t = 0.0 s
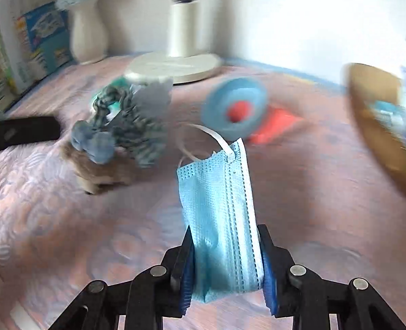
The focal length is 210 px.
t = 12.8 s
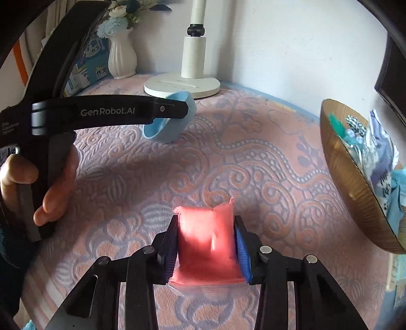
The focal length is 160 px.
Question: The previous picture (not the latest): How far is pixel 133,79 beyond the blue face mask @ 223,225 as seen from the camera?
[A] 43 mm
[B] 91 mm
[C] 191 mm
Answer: C

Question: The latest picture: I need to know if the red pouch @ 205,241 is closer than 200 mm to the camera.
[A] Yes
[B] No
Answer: A

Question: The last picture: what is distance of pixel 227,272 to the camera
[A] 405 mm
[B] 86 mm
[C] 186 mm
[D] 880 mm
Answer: B

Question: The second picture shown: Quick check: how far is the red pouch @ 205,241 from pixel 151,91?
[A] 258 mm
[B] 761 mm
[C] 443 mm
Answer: A

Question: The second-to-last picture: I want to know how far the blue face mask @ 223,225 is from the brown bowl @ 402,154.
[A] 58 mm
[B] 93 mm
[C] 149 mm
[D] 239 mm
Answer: C

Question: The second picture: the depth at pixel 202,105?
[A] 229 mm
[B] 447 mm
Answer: A

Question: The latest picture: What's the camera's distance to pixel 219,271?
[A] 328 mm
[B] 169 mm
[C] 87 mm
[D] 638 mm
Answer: C

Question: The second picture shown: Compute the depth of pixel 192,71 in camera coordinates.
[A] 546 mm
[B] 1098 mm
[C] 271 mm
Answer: C

